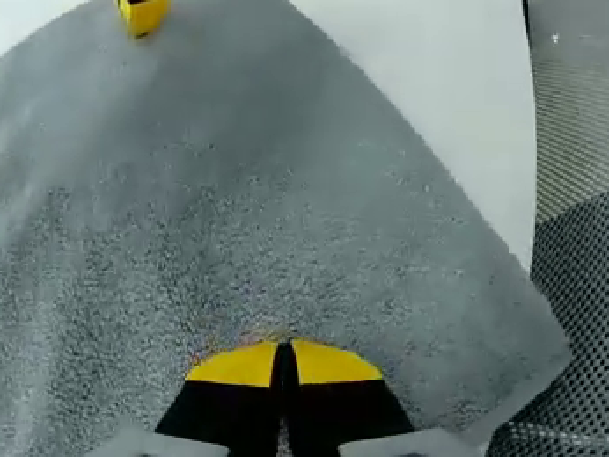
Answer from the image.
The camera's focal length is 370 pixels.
(1) Less than 20 centimeters between the lens and pixel <182, 326>? Write 1 for yes and 0 for no.
Solution: 1
(2) Out of pixel <141, 118> and pixel <423, 362>, which one is the farther away?
Solution: Pixel <141, 118>
(3) Estimate the distance that separates pixel <154, 422> and pixel <215, 257>.
Solution: 6.6 centimeters
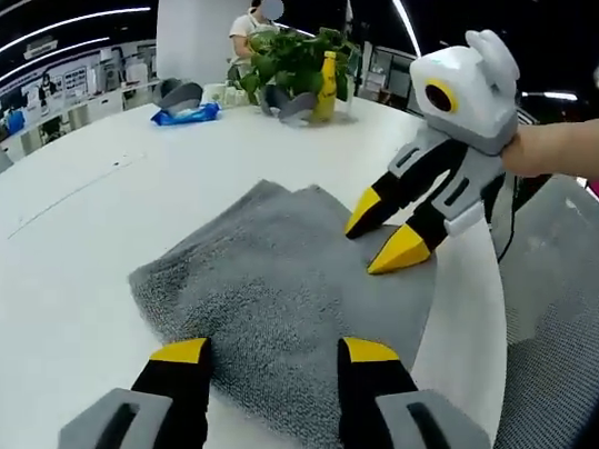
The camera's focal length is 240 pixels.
(4) Less than 42 centimeters between the lens and pixel <368, 259>? Write 1 for yes and 0 for no.
Solution: 1
(5) Out of pixel <265, 420> and pixel <185, 265>, which one is the farther away?
Solution: Pixel <185, 265>
(6) Estimate the distance that separates pixel <178, 43> and pixel <146, 153>.
Solution: 326.8 centimeters
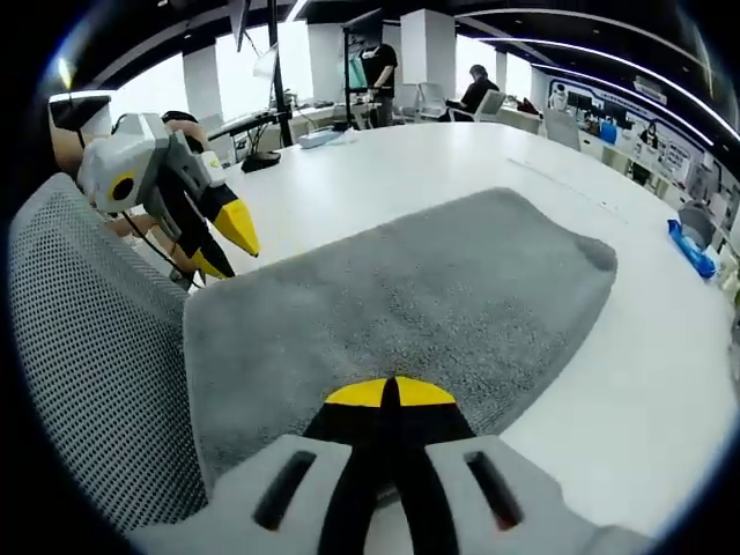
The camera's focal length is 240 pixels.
(7) Less than 20 centimeters between the lens and pixel <343, 158>? Write 1 for yes and 0 for no.
Solution: 0
(8) Out of pixel <221, 110> and pixel <456, 301>, which one is the farther away?
Solution: Pixel <221, 110>
(9) Estimate the distance that separates pixel <456, 301> and pixel <251, 273>.
Solution: 15.7 centimeters
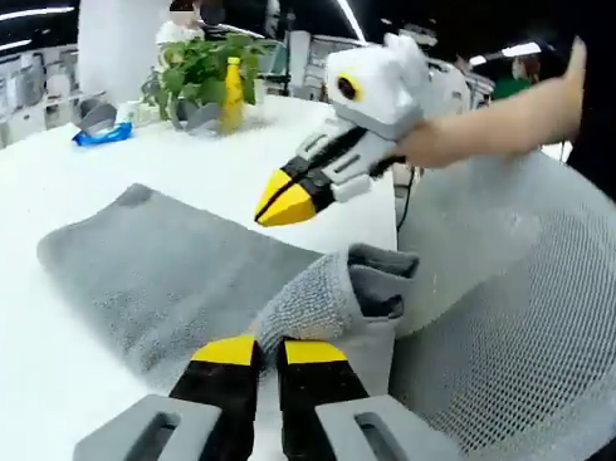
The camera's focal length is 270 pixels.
(10) Less than 20 centimeters between the lens and pixel <191, 349>? Write 1 for yes and 0 for no.
Solution: 1
(11) Out of pixel <263, 135> and pixel <143, 27>, which one is the farther away?
Solution: Pixel <143, 27>
(12) Estimate the distance that separates pixel <336, 88> and pixel <191, 349>.
Solution: 23.4 centimeters
